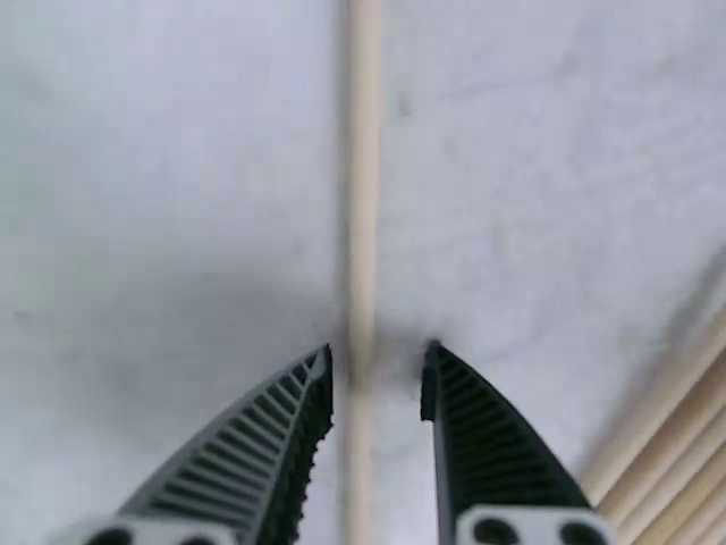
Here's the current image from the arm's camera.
Q: Verify: the point at (340, 145) has smaller depth from the camera than the point at (623, 444). Answer yes or no.
A: yes
Q: Verify: the point at (549, 130) has smaller depth from the camera than the point at (457, 351). Answer yes or no.
A: yes
Q: Verify: the point at (96, 288) has smaller depth from the camera than the point at (690, 100). Answer yes or no.
A: no
Q: What's the range from the camera to the single chopstick at pixel (363, 170) in millimetres? A rough figure will do. Leave out the unit.
A: 120
